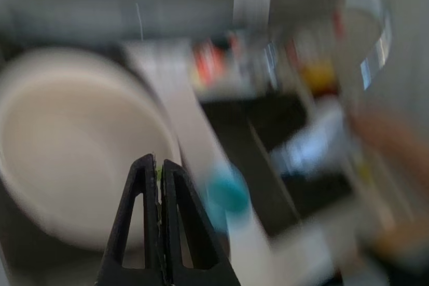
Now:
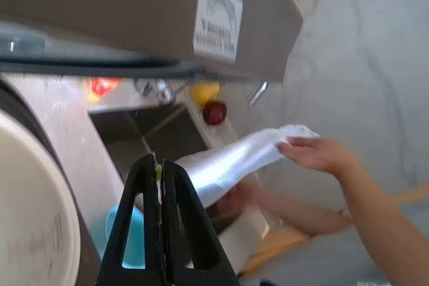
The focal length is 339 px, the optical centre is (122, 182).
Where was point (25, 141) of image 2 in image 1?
[139, 106]
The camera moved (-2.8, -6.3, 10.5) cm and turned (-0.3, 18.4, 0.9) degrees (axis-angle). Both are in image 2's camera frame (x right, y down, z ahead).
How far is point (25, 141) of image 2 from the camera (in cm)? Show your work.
In image 1: (139, 106)
Lens distortion: small
Corrected for the turn = (139, 106) rotated by (0.3, -18.4, -0.9) degrees = (26, 102)
Shift in y = 102 - 141 = -39 px
Pixels from centre = 102 - 182 = -80 px
Depth = (focal length * move down - pixels from centre * move ahead) / shift = (339 * (-6.3) - (-80) * 10.5) / (-39) = (-2135.7 - (-840)) / (-39) = -1295.7 / (-39) = 33.2 cm
